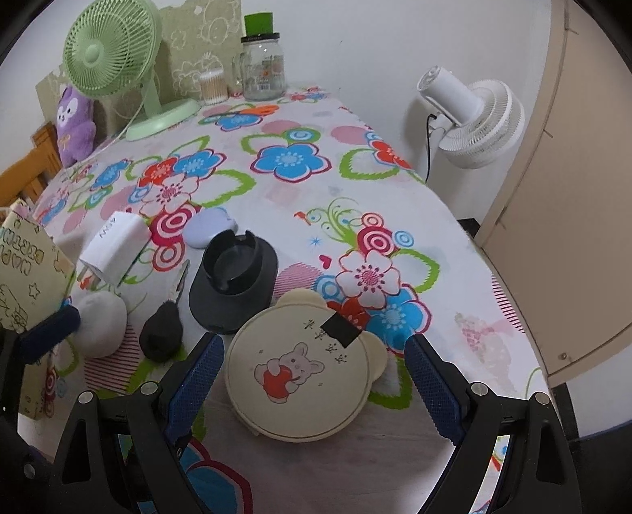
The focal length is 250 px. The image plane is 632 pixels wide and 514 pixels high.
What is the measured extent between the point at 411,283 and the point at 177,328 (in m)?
0.148

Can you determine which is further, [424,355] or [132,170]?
[132,170]

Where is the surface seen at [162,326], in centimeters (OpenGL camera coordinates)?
(-9.2, -4.1, -12.5)

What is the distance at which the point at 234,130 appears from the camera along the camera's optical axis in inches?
12.16

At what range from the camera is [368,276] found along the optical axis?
15.5cm

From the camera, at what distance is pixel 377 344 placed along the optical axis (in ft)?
0.391

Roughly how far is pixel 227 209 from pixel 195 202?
0.127ft

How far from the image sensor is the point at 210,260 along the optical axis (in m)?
0.148

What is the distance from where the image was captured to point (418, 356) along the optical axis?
0.094 m

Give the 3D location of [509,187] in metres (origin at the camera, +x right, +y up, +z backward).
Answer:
(0.871, 0.327, -0.842)

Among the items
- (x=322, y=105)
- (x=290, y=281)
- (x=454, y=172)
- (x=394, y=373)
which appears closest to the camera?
(x=394, y=373)

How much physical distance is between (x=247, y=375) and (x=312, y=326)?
0.138 ft

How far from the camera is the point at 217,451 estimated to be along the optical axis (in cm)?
8.9

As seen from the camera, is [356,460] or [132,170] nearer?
[356,460]

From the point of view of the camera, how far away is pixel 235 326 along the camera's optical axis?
0.130m

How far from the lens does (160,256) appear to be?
16.6cm

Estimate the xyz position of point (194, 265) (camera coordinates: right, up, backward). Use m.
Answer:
(-0.085, -0.005, -0.161)

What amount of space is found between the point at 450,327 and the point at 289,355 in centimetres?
9.7

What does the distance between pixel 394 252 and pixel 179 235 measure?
166mm

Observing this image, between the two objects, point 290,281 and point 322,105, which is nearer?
point 290,281

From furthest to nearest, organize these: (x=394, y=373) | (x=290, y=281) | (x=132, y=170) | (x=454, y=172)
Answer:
(x=454, y=172) → (x=132, y=170) → (x=290, y=281) → (x=394, y=373)

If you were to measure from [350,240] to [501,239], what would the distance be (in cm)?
118.9

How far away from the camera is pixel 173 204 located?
0.205 m
